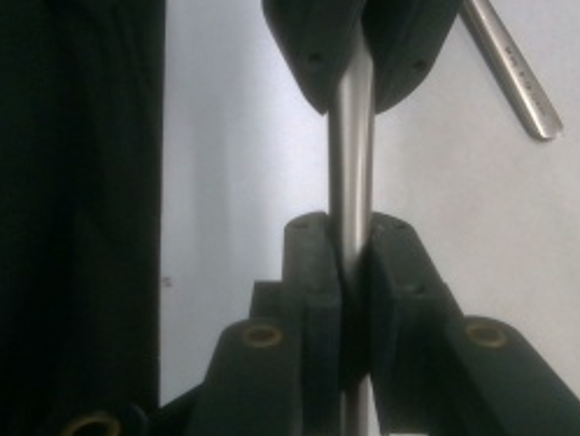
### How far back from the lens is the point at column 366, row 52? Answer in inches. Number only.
4

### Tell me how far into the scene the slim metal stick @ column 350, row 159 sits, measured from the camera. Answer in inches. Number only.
3

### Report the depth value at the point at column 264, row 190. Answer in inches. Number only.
6

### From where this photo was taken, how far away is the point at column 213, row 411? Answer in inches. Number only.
2

